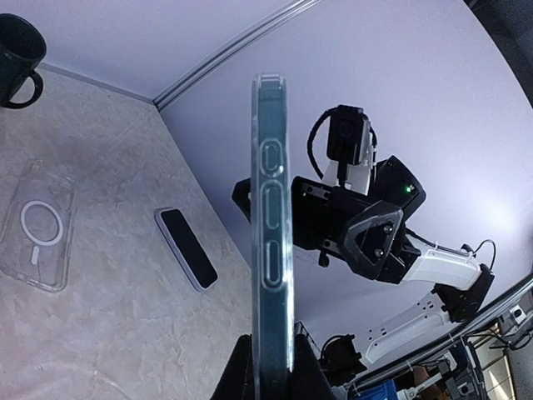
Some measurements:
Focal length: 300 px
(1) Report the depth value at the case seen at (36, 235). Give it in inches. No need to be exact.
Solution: The camera is 9 in from the case seen at (36, 235).
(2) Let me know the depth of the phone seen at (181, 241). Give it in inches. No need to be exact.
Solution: I'd estimate 19 in.
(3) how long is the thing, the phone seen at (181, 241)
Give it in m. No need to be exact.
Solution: Probably 0.15 m.
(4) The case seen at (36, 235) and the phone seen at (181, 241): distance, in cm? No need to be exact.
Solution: approx 26 cm
